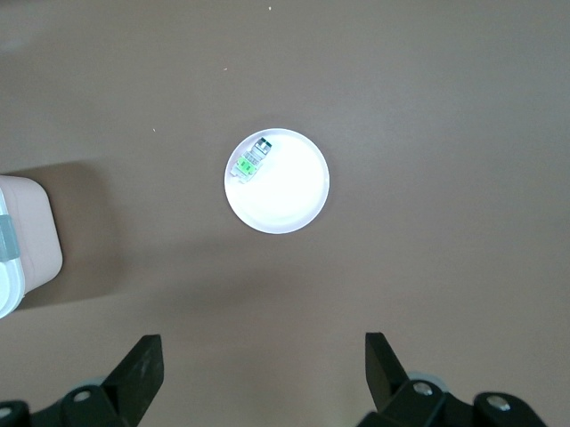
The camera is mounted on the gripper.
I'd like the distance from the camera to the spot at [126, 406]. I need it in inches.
About 4.6 inches
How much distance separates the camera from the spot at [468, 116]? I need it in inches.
About 23.8 inches
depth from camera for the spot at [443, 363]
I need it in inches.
About 25.7 inches
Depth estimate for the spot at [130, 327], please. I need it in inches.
About 25.9 inches
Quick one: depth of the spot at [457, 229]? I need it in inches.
About 24.6 inches
